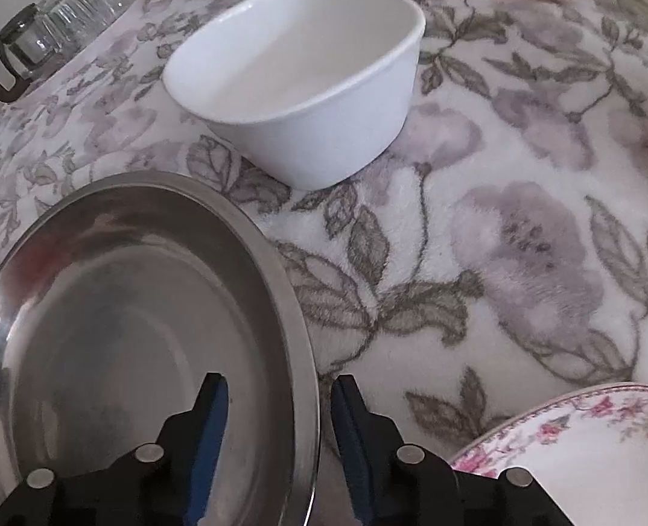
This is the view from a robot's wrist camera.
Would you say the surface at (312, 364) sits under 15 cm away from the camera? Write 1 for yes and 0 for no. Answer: 1
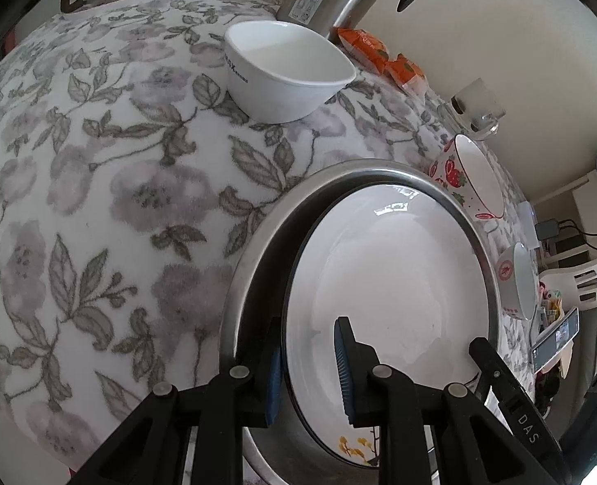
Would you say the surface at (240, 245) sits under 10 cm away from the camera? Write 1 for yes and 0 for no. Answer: 0
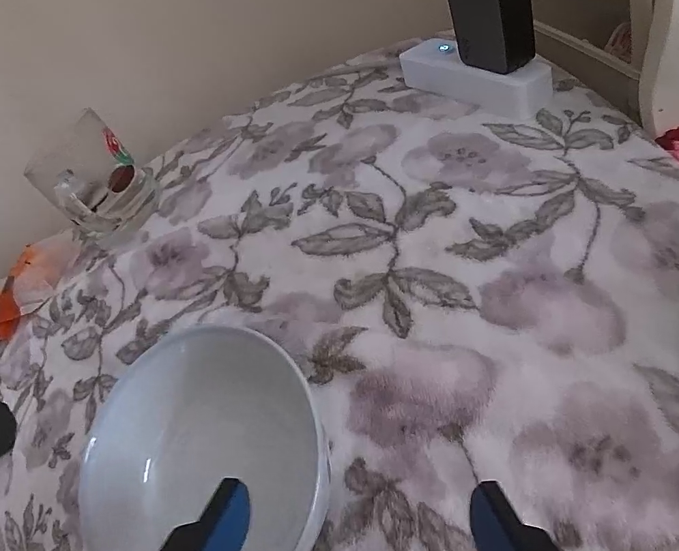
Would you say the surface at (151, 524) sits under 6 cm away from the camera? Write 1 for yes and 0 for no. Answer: 0
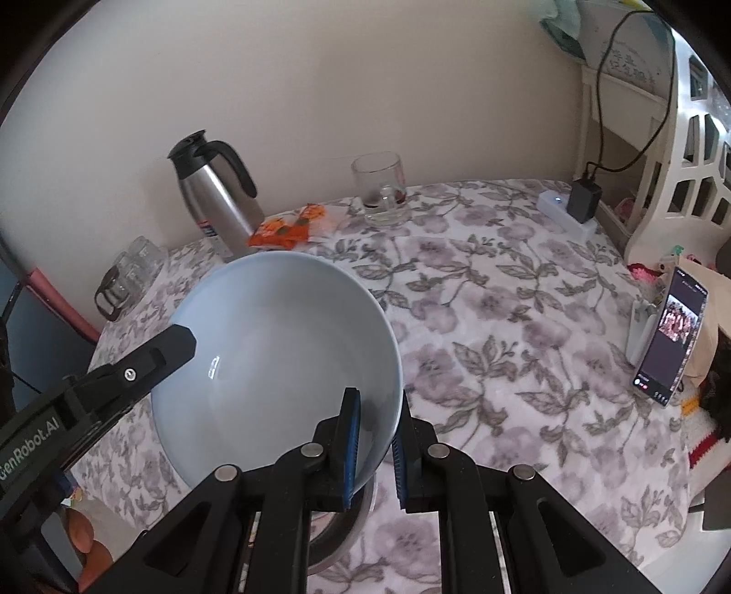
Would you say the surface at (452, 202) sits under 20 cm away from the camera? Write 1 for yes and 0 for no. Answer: 0
